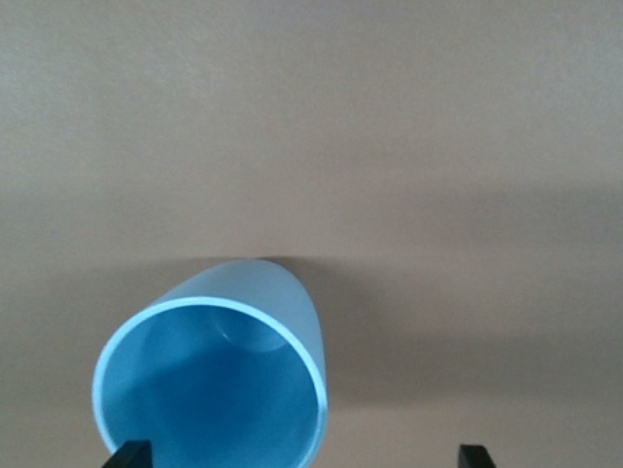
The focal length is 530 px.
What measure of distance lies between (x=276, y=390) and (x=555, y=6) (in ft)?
0.72

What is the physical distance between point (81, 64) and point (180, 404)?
16.4 centimetres

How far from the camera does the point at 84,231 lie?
0.27 meters

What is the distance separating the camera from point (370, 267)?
0.876ft

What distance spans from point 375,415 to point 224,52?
202 millimetres

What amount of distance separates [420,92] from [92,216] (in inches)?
6.78

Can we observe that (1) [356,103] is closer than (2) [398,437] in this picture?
Yes

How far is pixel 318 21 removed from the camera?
0.25m

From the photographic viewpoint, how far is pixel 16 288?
0.915 ft

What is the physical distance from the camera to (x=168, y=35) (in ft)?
0.83

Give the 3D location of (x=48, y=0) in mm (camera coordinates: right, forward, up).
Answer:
(-120, 252, 106)

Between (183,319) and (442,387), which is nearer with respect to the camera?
(183,319)

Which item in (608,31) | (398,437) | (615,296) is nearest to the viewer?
(608,31)

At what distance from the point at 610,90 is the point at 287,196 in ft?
0.54

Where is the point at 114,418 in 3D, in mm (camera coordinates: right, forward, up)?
(-67, 180, -63)

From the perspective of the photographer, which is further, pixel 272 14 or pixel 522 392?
pixel 522 392

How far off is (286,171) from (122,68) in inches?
3.53

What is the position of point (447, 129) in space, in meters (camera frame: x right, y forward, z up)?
(0.066, 0.252, 0.050)

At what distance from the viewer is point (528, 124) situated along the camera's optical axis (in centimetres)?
25.0

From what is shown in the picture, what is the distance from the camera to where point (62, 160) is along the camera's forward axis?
0.871ft

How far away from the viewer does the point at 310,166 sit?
0.26 metres

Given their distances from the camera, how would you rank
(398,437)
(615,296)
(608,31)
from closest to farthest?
(608,31) < (615,296) < (398,437)

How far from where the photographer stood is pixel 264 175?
26.1 cm
